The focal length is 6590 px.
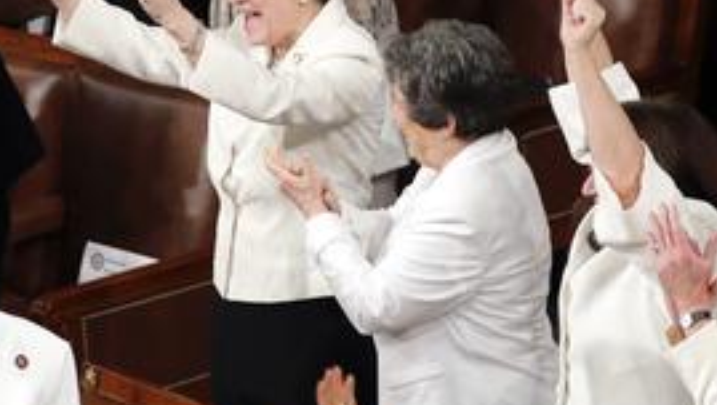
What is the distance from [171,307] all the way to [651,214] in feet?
9.68

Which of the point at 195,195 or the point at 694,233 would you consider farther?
the point at 195,195

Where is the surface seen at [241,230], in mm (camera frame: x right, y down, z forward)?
(-197, 47, 11046)

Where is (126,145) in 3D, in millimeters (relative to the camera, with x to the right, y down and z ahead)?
(-475, -117, 13498)

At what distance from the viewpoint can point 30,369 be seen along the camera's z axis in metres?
9.14

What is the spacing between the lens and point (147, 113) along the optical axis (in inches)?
529

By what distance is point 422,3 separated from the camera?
14.8 metres

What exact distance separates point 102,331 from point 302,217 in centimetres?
150

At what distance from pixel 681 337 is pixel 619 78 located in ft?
5.32

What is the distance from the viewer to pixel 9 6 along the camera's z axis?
15.3m

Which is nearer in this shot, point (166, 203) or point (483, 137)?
point (483, 137)

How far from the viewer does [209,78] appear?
10.4 m

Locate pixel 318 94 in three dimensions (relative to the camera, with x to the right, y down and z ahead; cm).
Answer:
(-6, -17, 1060)

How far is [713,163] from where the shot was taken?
1002 centimetres

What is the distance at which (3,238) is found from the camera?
12466 mm

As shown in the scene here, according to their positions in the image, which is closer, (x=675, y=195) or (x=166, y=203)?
(x=675, y=195)

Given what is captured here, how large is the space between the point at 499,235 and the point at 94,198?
3.48 metres

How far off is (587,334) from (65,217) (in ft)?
12.8

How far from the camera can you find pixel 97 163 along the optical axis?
534 inches

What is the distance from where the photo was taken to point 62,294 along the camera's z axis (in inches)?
479

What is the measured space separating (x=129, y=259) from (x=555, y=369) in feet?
9.11
